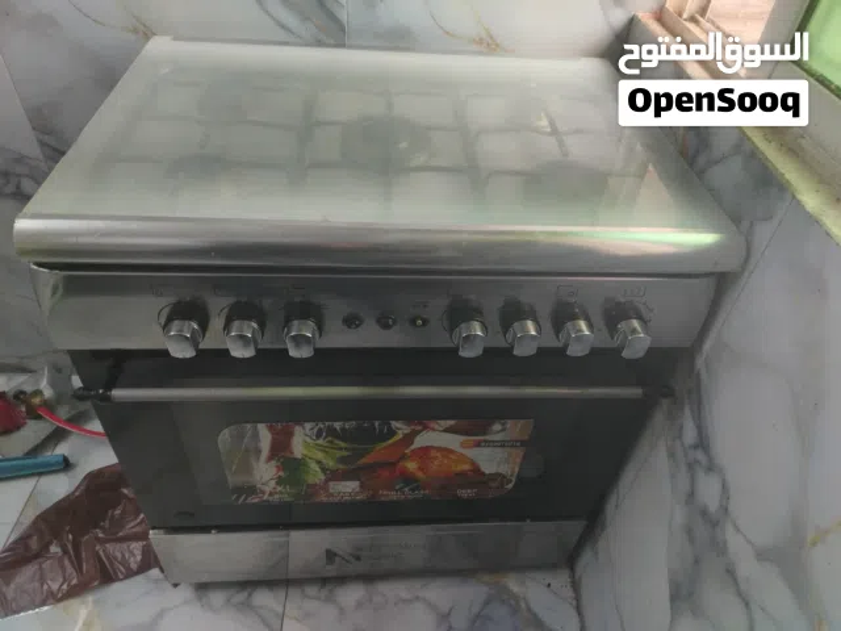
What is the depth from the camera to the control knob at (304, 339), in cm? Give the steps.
Edges: (301, 319), (301, 358)
Actual size across the view ≈ 5.0 cm
Size in pixels = 358 − 319 = 39 px
Focal length ≈ 580 px
Distance = focal length × actual size ÷ size in pixels = 580 × 5.0 ÷ 39 = 74.4 cm
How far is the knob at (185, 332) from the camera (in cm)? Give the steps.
Edges: (185, 298), (185, 358)
Actual size across the view ≈ 7.4 cm
Size in pixels = 358 − 298 = 60 px
Distance = focal length × actual size ÷ size in pixels = 580 × 7.4 ÷ 60 = 71.5 cm
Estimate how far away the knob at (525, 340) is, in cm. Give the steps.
Edges: (523, 319), (523, 356)
Actual size across the view ≈ 4.8 cm
Size in pixels = 356 − 319 = 37 px
Distance = focal length × actual size ÷ size in pixels = 580 × 4.8 ÷ 37 = 75.2 cm
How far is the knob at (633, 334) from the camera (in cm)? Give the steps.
Edges: (621, 303), (640, 358)
Actual size across the view ≈ 7.7 cm
Size in pixels = √((640 − 621)² + (358 − 303)²) = 58 px
Distance = focal length × actual size ÷ size in pixels = 580 × 7.7 ÷ 58 = 77.0 cm
